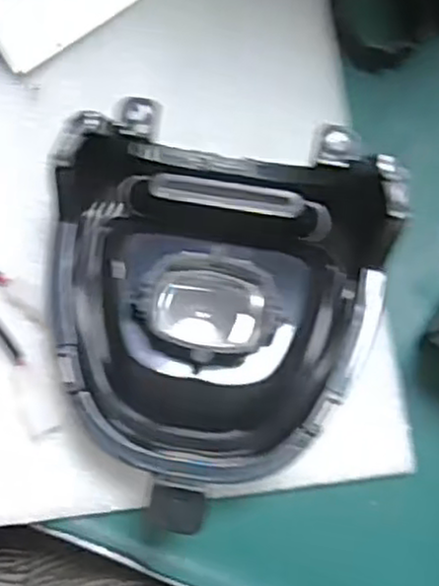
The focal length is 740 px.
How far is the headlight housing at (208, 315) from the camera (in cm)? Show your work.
Opposite edges: (156, 103), (158, 527)
Physical size ≈ 17.2 cm
Size in pixels = √((158 - 156)² + (527 - 103)²) = 424 px
Distance from the camera = focal length × physical size / size in pixels = 740 × 17.2 / 424 = 30.0 cm
